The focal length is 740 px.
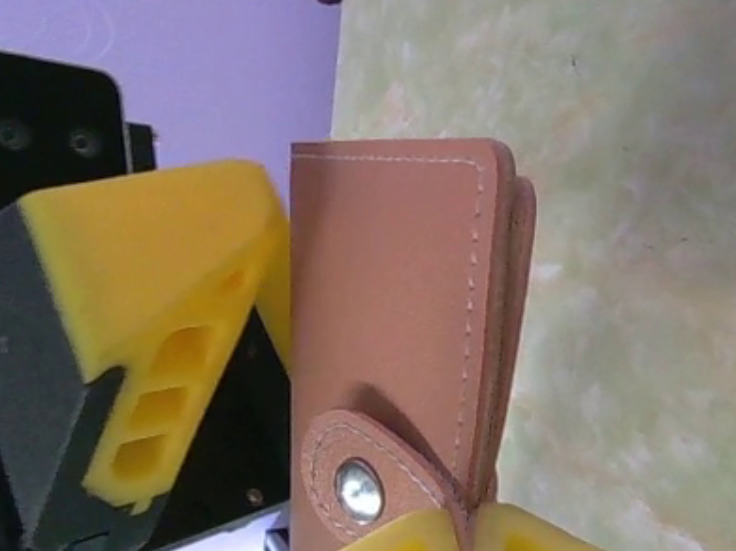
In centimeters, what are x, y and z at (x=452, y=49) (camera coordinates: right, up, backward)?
(4.7, 12.5, -40.0)

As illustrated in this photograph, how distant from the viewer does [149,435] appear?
13.2cm

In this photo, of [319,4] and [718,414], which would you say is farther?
[319,4]

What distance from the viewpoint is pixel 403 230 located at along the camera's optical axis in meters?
0.10

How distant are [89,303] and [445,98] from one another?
0.32 metres

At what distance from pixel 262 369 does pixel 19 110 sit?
89 mm

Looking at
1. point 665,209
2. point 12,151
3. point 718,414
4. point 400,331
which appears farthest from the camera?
point 665,209

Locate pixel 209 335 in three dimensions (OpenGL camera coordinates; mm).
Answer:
(-26, -10, -128)

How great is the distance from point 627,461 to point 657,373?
3.7 cm

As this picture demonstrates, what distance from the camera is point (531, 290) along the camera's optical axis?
1.052 ft

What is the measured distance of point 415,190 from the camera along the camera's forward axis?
3.93 inches

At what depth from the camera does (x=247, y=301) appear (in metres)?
0.13

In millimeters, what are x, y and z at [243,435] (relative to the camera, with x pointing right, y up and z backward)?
(-28, -37, -174)

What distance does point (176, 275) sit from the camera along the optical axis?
0.12 meters

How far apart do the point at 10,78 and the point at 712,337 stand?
21.2 cm

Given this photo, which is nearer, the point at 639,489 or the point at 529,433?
the point at 639,489

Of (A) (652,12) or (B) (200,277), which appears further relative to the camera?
(A) (652,12)

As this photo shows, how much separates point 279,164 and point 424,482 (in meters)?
0.58

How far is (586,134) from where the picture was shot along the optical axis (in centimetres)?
28.9

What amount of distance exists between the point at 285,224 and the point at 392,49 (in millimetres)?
373

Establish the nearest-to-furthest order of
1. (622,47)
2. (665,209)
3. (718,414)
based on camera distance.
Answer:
(718,414)
(665,209)
(622,47)

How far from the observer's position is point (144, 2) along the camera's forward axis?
0.60 meters

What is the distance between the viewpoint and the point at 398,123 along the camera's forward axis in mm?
464
